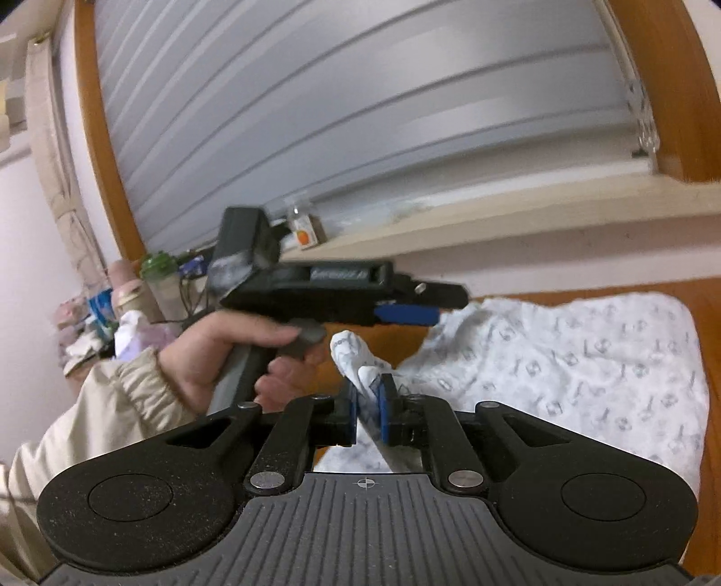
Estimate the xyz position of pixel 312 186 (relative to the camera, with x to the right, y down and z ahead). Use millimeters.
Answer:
(-95, -206, 536)

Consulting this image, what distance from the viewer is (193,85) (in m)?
0.538

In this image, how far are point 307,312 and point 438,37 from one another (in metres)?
0.380

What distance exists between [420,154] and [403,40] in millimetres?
168

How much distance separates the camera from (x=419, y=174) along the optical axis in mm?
451

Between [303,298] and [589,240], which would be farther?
[589,240]

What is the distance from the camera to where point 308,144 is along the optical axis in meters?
0.498

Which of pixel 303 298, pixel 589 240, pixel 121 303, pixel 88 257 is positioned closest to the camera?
pixel 303 298

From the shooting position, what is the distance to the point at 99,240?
3.855 feet

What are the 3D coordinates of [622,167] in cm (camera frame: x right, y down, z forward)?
(31.0, -17.3, 29.8)

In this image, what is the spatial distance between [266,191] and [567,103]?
0.521 meters

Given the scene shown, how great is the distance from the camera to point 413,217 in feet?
1.419

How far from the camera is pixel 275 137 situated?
518 mm

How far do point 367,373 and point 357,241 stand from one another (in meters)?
0.319

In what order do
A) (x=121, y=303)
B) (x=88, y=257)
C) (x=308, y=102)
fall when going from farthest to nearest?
(x=88, y=257) → (x=121, y=303) → (x=308, y=102)

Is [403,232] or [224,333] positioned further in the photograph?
[403,232]

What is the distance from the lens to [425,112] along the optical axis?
0.389 meters

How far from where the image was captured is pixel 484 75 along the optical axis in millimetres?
325

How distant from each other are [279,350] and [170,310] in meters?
0.574

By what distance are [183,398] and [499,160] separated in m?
0.441

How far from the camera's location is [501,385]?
23.8 cm

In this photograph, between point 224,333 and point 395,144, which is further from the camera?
point 395,144

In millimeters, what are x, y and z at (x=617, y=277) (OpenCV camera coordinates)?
(299, -38, 323)
